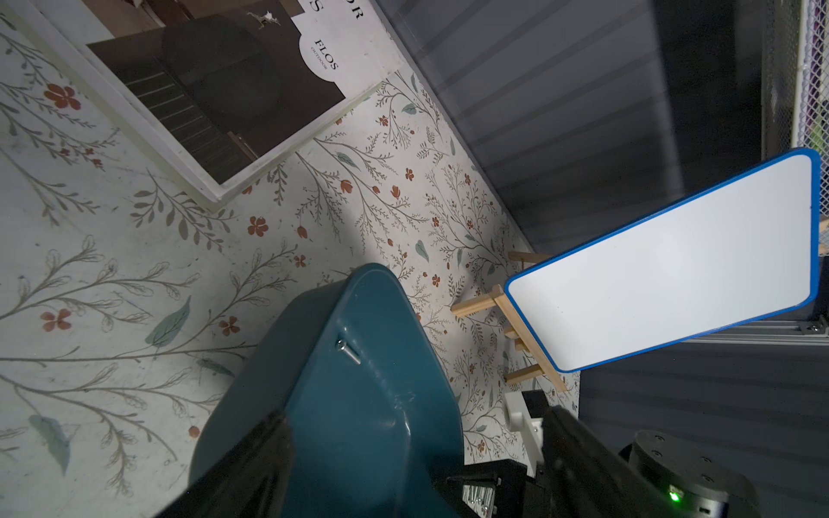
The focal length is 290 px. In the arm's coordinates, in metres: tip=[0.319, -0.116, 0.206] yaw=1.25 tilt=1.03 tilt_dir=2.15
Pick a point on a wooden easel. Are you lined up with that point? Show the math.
Wooden easel: at (515, 314)
Spot straight below the gripper: (237, 378)
Offset right in the image ≈ 0.287 m
Offset up in the image ≈ 0.055 m
Image right, in the arm's axes = (cos(yaw), sin(yaw)) = (cos(1.25), sin(1.25)) = (0.315, 0.949)
Image up, in the arm's axes = (-sin(yaw), cos(yaw)) = (-0.949, 0.315)
Move = offset right * image right + offset up * image up = 0.287 * (0.315, 0.949) + 0.055 * (-0.949, 0.315) = (0.038, 0.290) m
New position = tip + move = (0.319, -0.116) + (0.038, 0.290) = (0.357, 0.174) m
Distance to move = sqrt(0.038^2 + 0.290^2) = 0.292 m
Lined up (within 0.02 m)? 0.292 >= 0.02, so no
